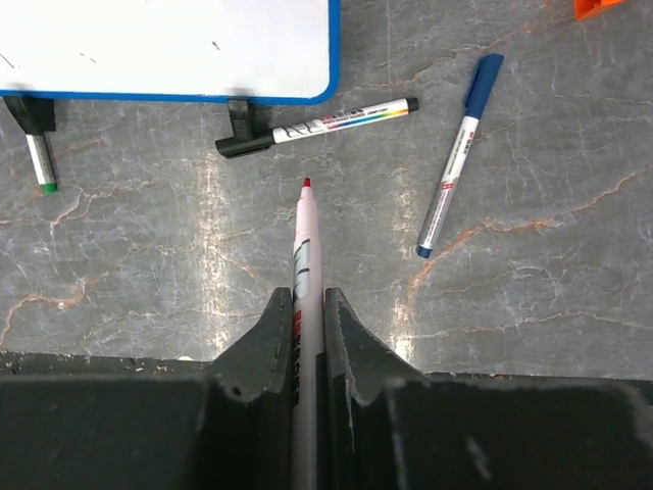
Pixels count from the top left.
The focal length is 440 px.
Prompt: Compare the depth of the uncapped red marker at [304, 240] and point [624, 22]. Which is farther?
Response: point [624, 22]

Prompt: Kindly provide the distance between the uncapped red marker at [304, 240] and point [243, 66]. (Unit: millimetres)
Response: about 158 mm

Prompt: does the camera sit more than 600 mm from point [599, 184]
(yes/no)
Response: no

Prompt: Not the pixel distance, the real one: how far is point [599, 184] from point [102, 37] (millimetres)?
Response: about 333 mm

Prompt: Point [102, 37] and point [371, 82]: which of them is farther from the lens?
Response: point [371, 82]

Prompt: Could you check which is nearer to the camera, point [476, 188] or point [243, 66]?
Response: point [243, 66]

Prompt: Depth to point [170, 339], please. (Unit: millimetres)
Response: about 347 mm

